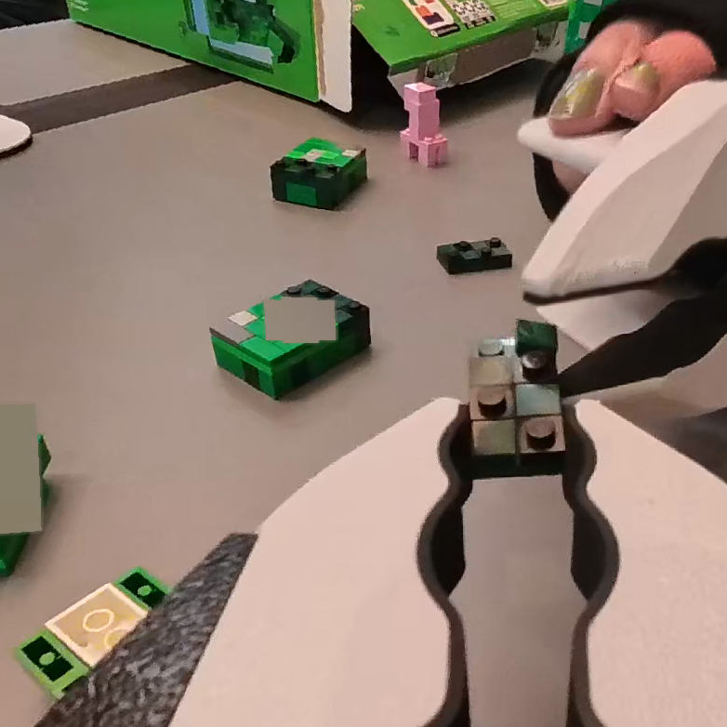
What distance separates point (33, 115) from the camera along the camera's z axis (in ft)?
1.670

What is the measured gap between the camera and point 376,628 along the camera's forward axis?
0.079 m

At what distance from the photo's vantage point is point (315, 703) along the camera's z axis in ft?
0.235

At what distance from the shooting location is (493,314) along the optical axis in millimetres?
323

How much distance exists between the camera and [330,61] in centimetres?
50.1

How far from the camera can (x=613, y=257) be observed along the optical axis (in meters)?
0.130

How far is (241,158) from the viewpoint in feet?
1.518

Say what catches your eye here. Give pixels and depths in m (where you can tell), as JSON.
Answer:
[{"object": "grey table", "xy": [105, 305], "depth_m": 0.333}, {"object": "small dark green brick", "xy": [535, 338], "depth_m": 0.138}, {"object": "tan-tiled plate", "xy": [95, 628]}, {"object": "dark plate", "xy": [473, 255], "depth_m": 0.352}]

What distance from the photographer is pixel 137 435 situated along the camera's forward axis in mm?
264
